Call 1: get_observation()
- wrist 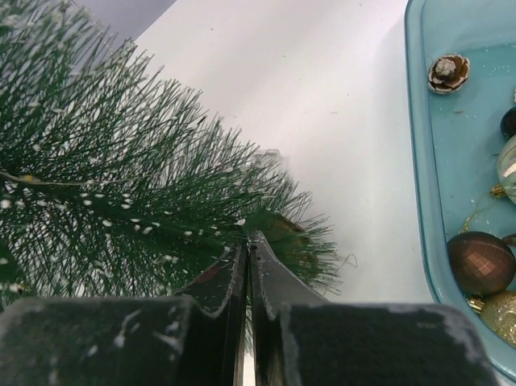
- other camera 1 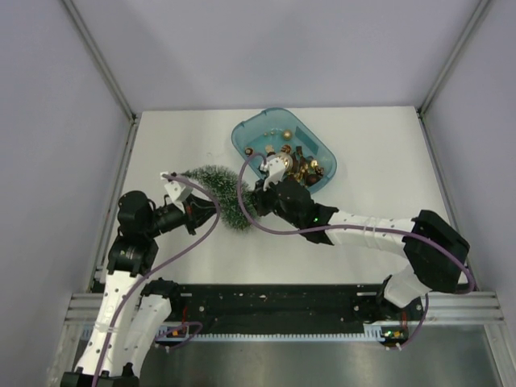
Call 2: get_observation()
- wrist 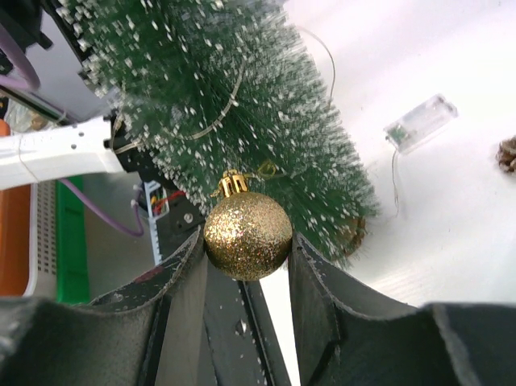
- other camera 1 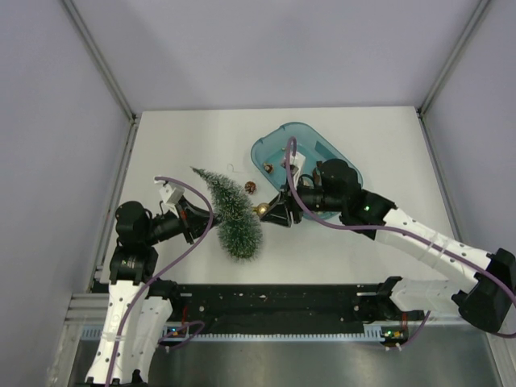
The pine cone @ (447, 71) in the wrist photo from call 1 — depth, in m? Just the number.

0.304

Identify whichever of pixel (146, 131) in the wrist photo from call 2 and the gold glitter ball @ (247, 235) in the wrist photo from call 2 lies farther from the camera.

pixel (146, 131) in the wrist photo from call 2

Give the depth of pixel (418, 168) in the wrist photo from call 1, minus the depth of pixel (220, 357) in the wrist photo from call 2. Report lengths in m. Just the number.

0.158

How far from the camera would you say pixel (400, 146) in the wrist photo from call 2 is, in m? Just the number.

0.385

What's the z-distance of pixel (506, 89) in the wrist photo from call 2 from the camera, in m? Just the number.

0.357

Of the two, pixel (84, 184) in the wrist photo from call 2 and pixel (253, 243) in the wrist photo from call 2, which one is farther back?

pixel (84, 184) in the wrist photo from call 2

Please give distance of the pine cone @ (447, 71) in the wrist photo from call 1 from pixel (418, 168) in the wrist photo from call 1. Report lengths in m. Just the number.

0.144

